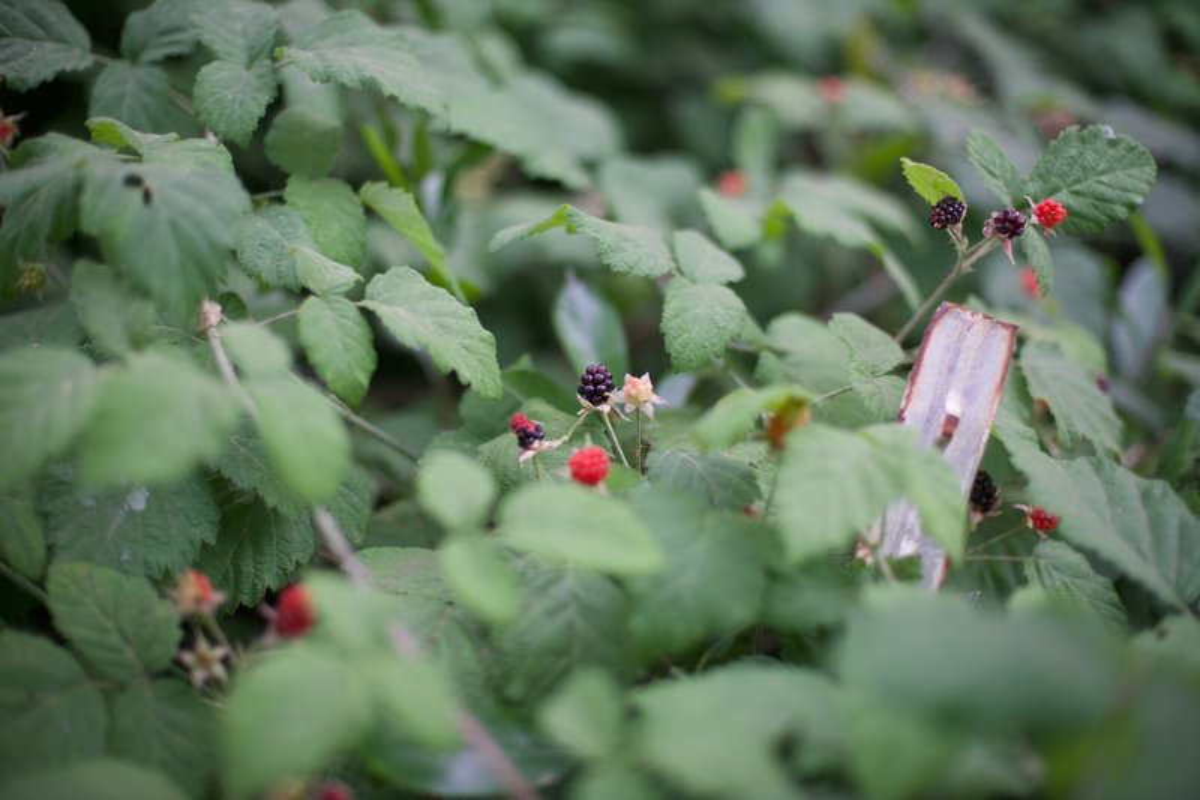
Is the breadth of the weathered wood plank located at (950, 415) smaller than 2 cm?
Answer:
no
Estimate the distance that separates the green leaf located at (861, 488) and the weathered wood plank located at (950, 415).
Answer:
Just about 11.1 cm.
